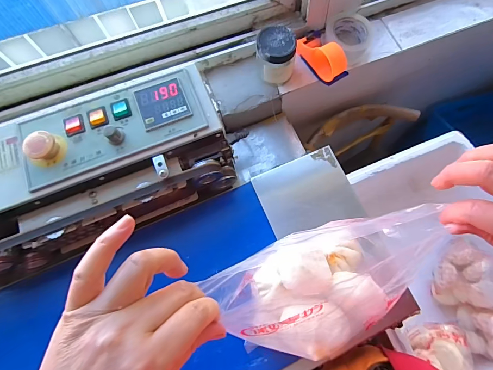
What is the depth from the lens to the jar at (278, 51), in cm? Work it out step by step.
Opposite edges: (276, 24), (276, 85)
True size across the view ≈ 13.5 cm
Size in pixels = 85 - 24 = 61 px
Focal length ≈ 310 px
Depth = focal length * true size / size in pixels = 310 * 13.5 / 61 = 68.6 cm
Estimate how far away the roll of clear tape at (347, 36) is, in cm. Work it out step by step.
Opposite edges: (349, 13), (349, 65)
True size across the view ≈ 12.6 cm
Size in pixels = 65 - 13 = 52 px
Depth = focal length * true size / size in pixels = 310 * 12.6 / 52 = 75.1 cm
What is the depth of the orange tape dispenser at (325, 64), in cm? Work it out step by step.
Opposite edges: (296, 53), (345, 53)
True size across the view ≈ 11.0 cm
Size in pixels = 345 - 296 = 49 px
Depth = focal length * true size / size in pixels = 310 * 11.0 / 49 = 69.6 cm
